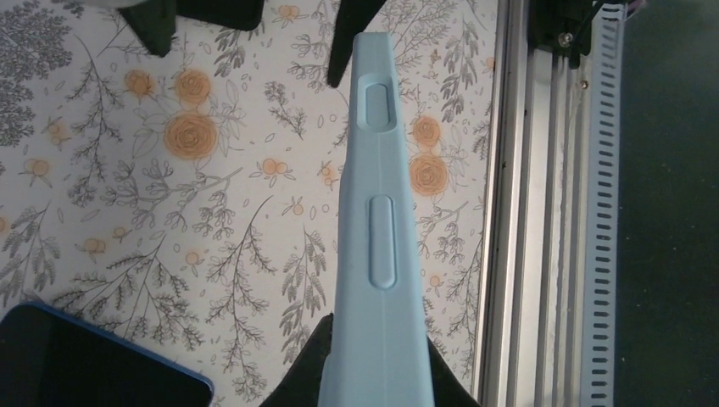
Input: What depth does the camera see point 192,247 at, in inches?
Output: 11.1 in
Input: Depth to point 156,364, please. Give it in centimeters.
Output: 26.2 cm
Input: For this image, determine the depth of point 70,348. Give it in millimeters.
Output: 249 mm
